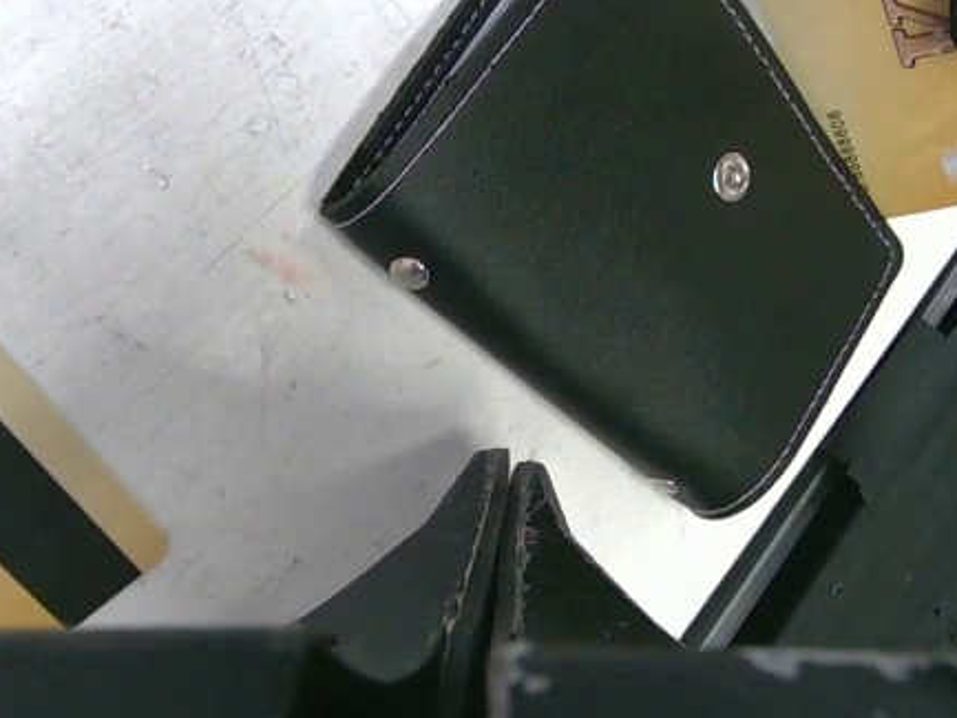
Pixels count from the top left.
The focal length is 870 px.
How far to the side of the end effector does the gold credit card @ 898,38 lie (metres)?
right 0.070 m
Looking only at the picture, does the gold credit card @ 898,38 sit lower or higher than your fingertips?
higher
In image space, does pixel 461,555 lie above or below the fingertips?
below
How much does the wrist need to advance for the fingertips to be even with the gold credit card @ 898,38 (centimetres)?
approx. 6.8 cm
